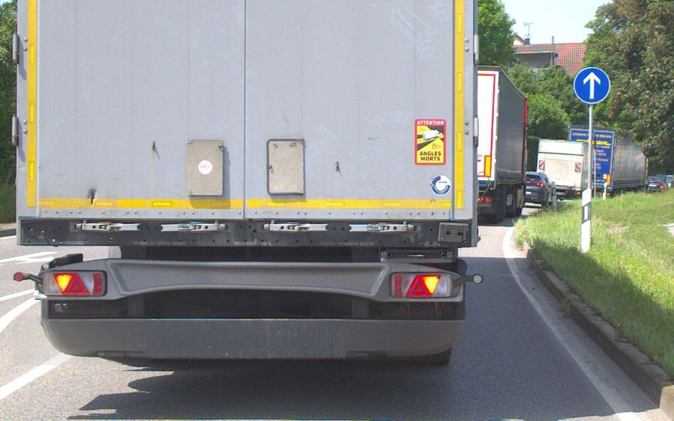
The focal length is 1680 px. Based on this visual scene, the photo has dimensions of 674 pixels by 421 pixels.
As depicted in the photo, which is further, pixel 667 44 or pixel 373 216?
pixel 667 44

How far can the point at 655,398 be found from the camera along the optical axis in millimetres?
10425

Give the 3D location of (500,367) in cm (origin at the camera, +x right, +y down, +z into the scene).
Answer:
(117, 112, 1202)

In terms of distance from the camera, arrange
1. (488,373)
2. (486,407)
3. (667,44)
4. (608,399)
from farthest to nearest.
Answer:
(667,44) > (488,373) > (608,399) > (486,407)

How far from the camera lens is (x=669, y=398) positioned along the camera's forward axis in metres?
10.00

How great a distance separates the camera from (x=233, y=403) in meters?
10.2

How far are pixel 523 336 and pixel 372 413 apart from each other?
4851mm

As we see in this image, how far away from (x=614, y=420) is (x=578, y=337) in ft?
15.0

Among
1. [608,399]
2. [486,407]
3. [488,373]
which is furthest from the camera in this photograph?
[488,373]

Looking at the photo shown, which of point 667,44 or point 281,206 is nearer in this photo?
point 281,206

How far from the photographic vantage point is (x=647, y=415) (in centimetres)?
981

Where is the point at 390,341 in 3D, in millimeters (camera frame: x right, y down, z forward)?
(294, 720, 9268)

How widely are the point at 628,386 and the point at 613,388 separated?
0.10 meters

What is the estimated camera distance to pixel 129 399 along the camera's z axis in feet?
33.3

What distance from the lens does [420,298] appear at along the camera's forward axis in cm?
926

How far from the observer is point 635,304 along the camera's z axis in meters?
15.3

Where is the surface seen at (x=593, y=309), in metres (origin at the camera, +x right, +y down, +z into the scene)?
(2.36, 0.91, 15.41)

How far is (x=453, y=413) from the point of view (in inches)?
380

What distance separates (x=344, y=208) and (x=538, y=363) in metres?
3.71

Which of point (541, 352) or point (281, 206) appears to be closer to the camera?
point (281, 206)

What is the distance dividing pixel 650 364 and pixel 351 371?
206 centimetres

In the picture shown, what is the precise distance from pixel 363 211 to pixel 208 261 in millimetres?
2647

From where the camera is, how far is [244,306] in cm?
1034
